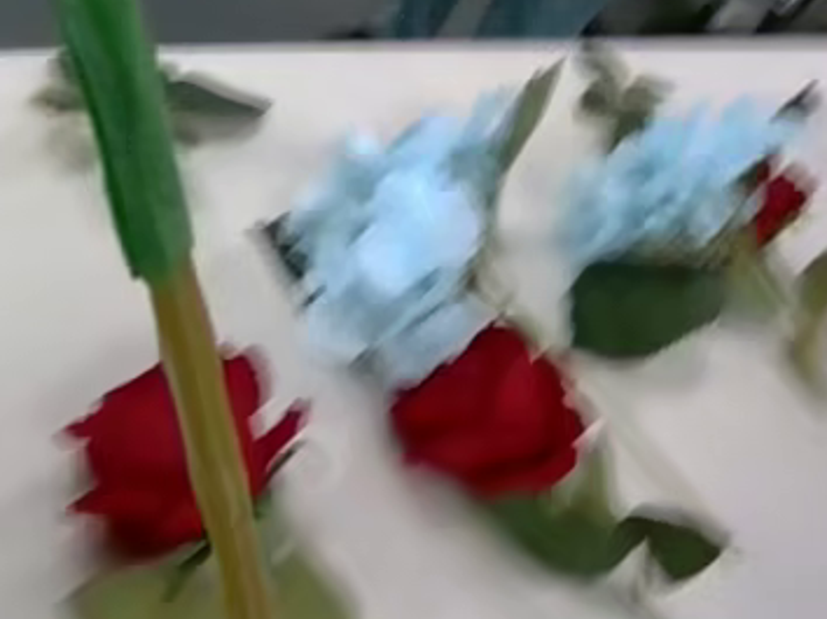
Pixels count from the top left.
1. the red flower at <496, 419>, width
Roughly 2.8 inches.
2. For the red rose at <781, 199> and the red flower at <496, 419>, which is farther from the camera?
The red rose.
